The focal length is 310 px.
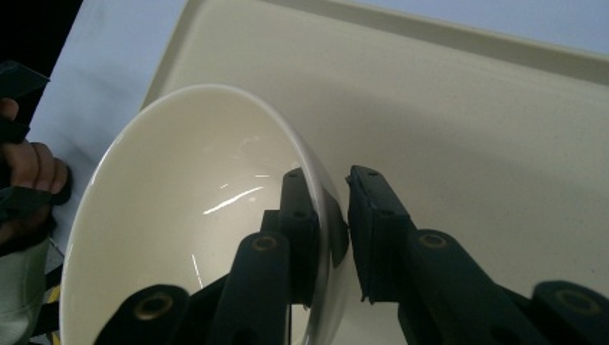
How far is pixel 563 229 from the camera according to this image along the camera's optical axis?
0.15m

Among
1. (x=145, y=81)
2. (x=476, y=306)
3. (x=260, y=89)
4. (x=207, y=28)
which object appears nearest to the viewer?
(x=476, y=306)

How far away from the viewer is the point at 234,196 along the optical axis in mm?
168

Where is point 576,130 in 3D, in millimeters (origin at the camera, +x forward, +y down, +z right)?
(150, -20, 132)

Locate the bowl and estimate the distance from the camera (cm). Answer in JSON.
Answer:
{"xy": [194, 216], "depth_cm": 17.2}

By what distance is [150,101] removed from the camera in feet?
0.89

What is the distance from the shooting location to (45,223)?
32.2cm

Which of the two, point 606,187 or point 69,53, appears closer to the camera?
point 606,187

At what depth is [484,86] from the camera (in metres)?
0.17

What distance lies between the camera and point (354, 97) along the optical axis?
0.20 meters

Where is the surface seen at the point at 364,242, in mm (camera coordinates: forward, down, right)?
(79, 18, 15)

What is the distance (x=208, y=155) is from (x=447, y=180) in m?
0.13

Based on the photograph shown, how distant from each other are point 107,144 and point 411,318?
0.33m

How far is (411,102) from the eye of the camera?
18.5 cm

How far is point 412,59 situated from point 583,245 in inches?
5.02

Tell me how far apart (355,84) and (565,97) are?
0.358ft

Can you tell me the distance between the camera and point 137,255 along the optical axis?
0.17 m

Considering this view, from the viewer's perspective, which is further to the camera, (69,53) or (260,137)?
(69,53)
